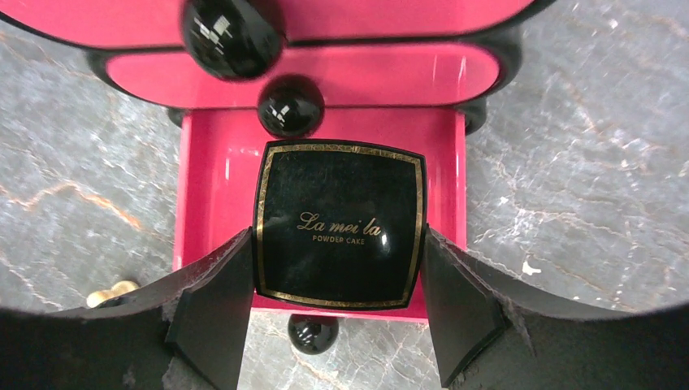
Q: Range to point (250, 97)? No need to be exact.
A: 0.18 m
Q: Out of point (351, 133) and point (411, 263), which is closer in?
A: Point (411, 263)
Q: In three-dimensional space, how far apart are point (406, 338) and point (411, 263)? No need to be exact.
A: 0.12 m
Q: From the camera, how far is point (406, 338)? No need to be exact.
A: 0.22 m
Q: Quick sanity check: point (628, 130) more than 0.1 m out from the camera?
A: Yes
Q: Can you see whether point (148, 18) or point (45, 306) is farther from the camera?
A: Point (45, 306)
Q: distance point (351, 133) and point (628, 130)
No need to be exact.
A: 0.18 m
